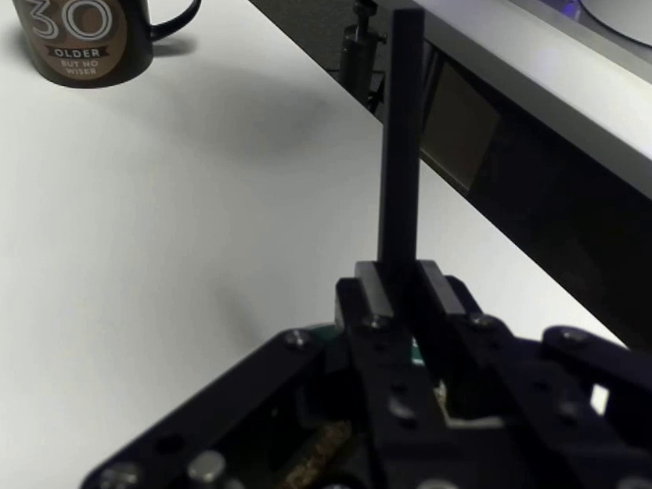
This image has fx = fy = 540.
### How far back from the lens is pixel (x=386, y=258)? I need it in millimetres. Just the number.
168

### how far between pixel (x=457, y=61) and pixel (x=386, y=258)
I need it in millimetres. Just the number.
335

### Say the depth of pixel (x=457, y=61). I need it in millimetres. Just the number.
450

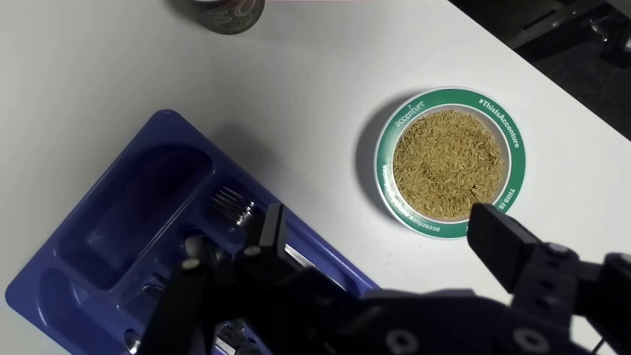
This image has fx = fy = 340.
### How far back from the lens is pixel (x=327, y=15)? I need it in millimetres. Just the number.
399

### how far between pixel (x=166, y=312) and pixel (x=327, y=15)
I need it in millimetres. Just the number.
389

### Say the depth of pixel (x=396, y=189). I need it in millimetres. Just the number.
367

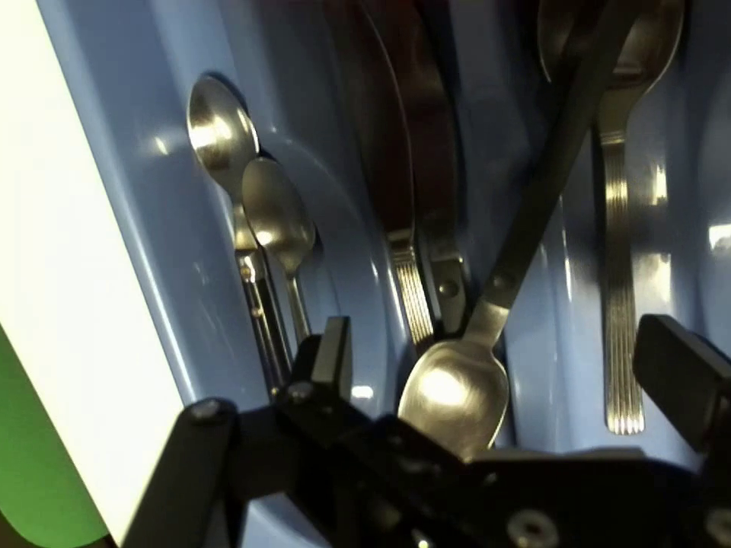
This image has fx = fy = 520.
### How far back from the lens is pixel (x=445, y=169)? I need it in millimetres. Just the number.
190

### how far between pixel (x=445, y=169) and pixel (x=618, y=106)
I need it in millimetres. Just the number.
60

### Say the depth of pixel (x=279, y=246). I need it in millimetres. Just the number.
226

